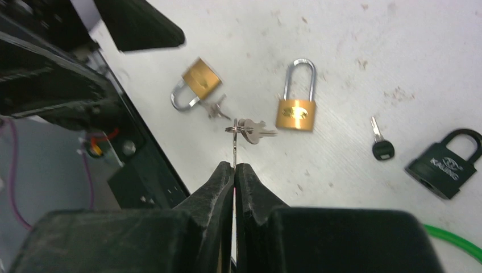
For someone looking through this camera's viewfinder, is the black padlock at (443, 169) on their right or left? right
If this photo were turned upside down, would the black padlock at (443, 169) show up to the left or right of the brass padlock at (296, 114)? left
